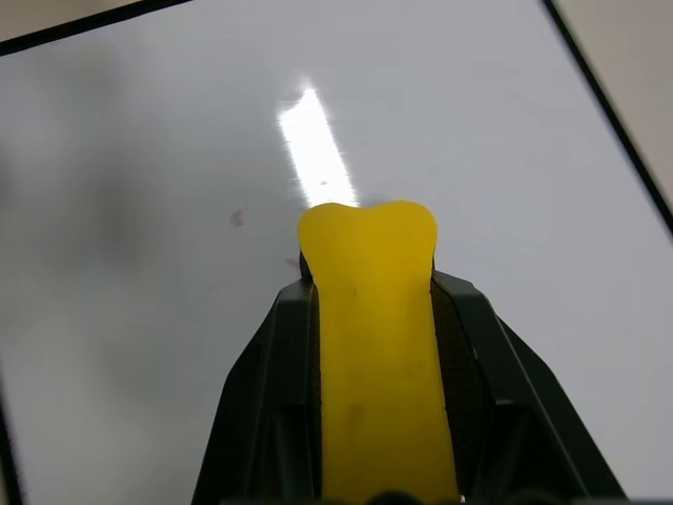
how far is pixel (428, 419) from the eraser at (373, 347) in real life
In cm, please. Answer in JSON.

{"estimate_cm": 1.7}

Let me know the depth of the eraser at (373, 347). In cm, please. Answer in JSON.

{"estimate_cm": 8.3}

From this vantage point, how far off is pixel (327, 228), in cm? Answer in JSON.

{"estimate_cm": 9.7}

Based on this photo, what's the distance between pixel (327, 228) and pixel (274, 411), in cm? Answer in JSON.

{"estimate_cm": 4.7}

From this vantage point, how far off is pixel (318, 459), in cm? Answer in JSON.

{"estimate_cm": 6.5}

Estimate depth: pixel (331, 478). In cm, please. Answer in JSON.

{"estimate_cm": 7.1}

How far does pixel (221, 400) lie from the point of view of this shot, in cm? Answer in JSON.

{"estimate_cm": 6.3}

